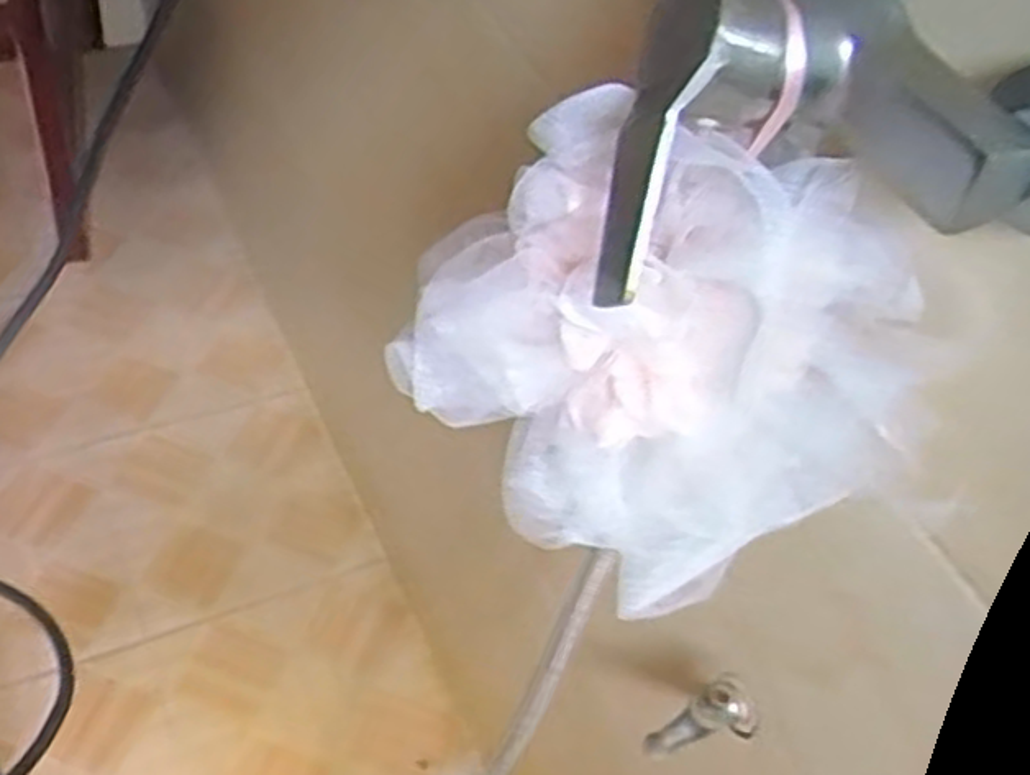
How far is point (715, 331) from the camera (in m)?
0.379
